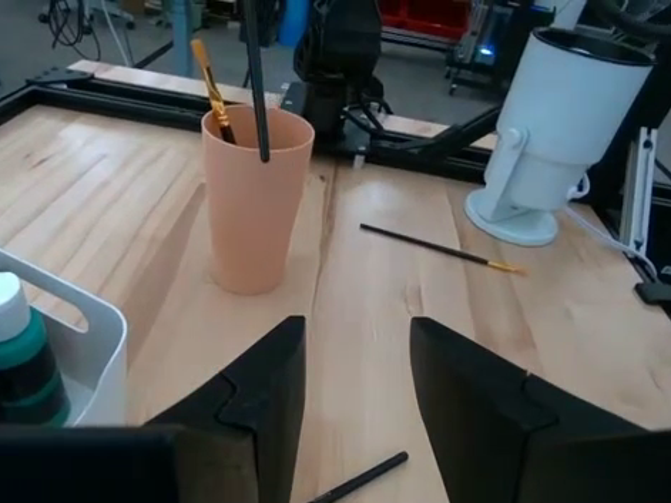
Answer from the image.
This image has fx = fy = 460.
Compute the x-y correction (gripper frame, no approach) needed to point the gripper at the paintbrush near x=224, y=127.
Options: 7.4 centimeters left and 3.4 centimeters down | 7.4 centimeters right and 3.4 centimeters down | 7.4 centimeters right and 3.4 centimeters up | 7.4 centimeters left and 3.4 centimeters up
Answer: 7.4 centimeters left and 3.4 centimeters up
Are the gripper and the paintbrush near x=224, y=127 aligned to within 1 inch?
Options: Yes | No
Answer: No
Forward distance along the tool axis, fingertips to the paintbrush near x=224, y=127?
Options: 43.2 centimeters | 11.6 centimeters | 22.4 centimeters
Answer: 22.4 centimeters
